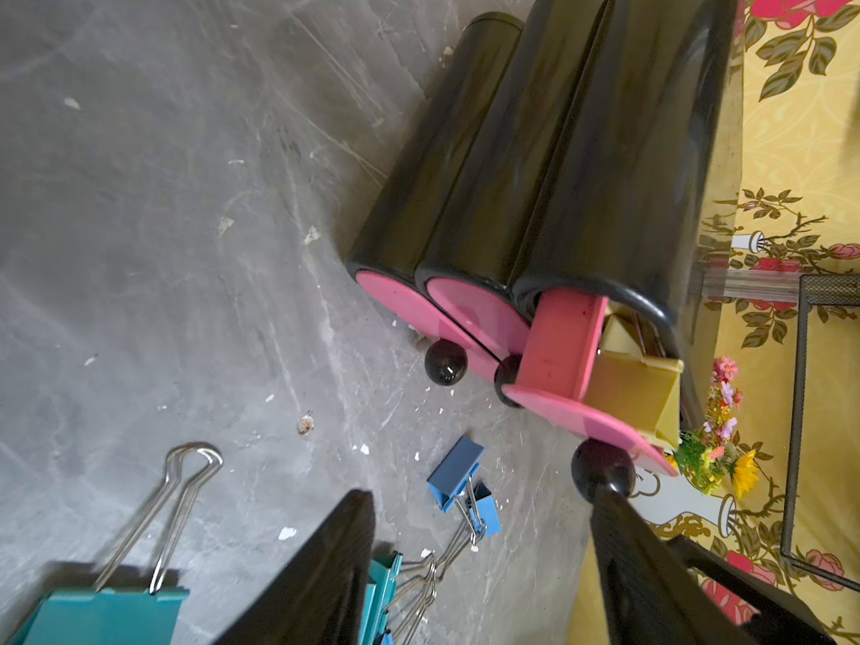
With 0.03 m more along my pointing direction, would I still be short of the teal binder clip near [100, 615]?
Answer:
No.
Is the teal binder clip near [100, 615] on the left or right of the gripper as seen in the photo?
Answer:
left
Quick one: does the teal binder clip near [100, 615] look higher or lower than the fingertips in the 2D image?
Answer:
Lower.
